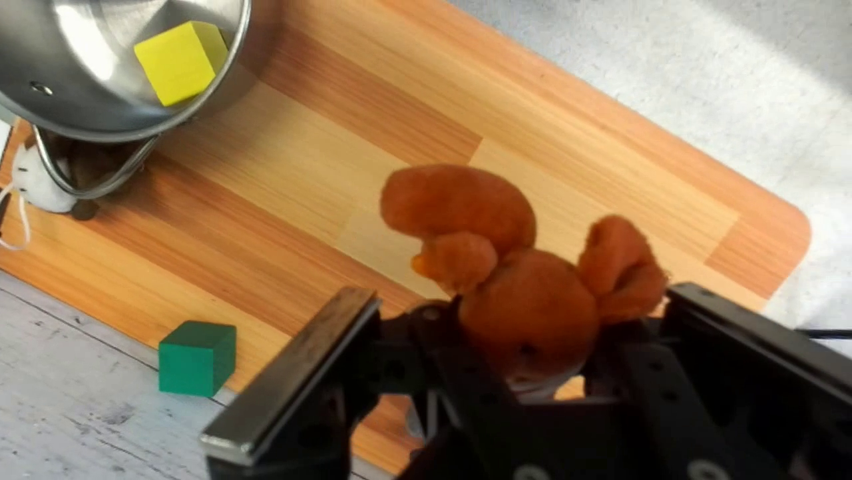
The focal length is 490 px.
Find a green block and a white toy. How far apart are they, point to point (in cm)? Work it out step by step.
Green block: at (198, 357), depth ≈ 26.8 cm
White toy: at (40, 177), depth ≈ 23.2 cm
Offset across the image ≈ 11.1 cm
Depth offset = 26.8 − 23.2 = 3.6 cm
Distance = √(offset across the image² + depth offset²) = √(11.1² + 3.6²) = 11.7 cm
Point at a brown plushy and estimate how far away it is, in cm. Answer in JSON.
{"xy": [529, 300], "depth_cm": 12.4}
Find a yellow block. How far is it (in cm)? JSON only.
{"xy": [179, 63], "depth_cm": 22.9}
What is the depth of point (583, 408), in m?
0.09
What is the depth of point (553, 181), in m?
0.26
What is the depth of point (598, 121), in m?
0.25
